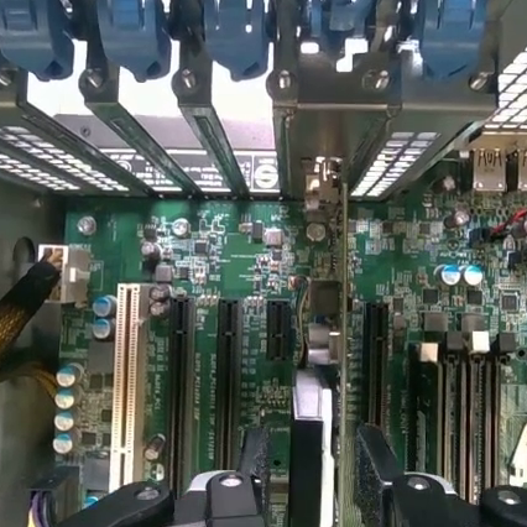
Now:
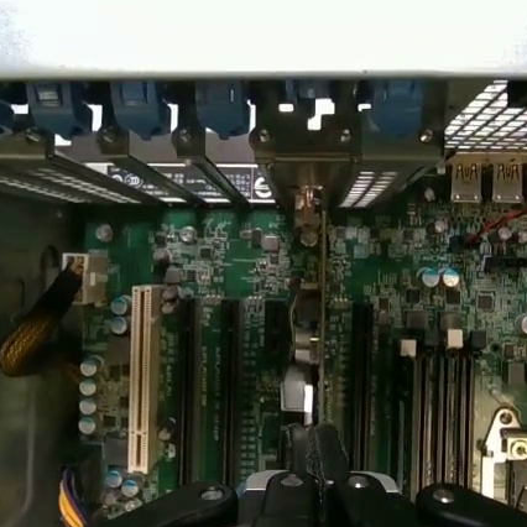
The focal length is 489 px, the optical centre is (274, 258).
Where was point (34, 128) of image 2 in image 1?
[1, 67]
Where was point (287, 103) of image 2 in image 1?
[311, 41]
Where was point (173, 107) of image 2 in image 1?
[175, 43]
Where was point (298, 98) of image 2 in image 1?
[326, 32]
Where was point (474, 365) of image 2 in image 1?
[499, 372]
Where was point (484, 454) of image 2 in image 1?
[511, 473]
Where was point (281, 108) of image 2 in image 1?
[304, 48]
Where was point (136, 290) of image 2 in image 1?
[122, 287]
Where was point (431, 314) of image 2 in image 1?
[450, 316]
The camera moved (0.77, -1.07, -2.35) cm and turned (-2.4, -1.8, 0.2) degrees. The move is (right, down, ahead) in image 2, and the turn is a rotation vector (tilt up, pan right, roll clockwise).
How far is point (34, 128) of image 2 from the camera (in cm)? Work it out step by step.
In image 1: (1, 67)
Lens distortion: small
Corrected for the turn = (1, 67) rotated by (2.4, 1.8, -0.2) degrees = (16, 47)
Parallax in y = 47 - 128 = -81 px
Pixels from centre = 47 - 258 = -211 px
Depth = (focal length × move down - pixels from centre × move ahead) / parallax = (489 × (-1.07) - (-211) × (-2.35)) / (-81) = (-523.23 - 495.85) / (-81) = -1019.08 / (-81) = 12.6 cm
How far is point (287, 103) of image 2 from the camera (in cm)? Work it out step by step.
In image 1: (311, 41)
Lens distortion: small
Corrected for the turn = (311, 41) rotated by (2.4, 1.8, -0.2) degrees = (327, 15)
Parallax in y = 15 - 103 = -88 px
Pixels from centre = 15 - 258 = -243 px
Depth = (focal length × move down - pixels from centre × move ahead) / parallax = (489 × (-1.07) - (-243) × (-2.35)) / (-88) = (-523.23 - 571.05) / (-88) = -1094.28 / (-88) = 12.4 cm
